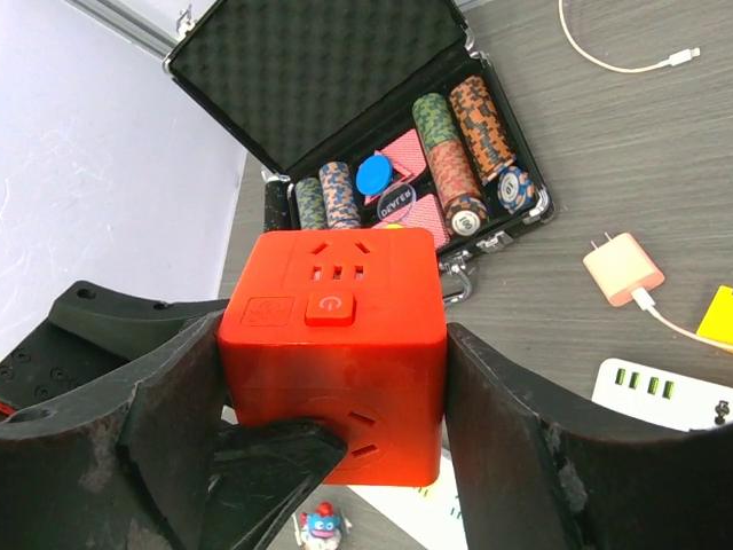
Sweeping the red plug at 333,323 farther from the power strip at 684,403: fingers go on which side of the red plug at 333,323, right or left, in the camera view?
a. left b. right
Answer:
b
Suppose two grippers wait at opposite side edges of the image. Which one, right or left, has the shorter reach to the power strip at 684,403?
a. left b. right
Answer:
b
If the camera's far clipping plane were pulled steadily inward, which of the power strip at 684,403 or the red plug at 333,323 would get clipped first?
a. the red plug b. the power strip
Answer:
b
